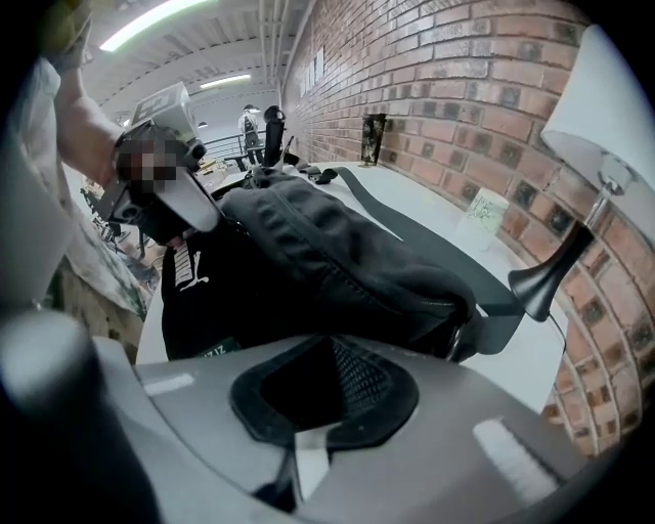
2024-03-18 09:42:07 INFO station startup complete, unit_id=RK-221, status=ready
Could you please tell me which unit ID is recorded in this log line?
The unit ID recorded in the log line is RK-221.

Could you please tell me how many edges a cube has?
A cube has twelve edges.

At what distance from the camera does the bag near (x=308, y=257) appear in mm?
99 mm

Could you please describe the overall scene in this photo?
A black bag lies on a white table beside a brick wall, with a lamp standing on the right. A person is close by on the left, and another person stands in the background of a bright room with ceiling lights. Part of a grey device fills the bottom of the view.

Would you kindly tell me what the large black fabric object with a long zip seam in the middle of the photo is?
A black bag.

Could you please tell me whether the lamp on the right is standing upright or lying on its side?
The lamp is standing upright.

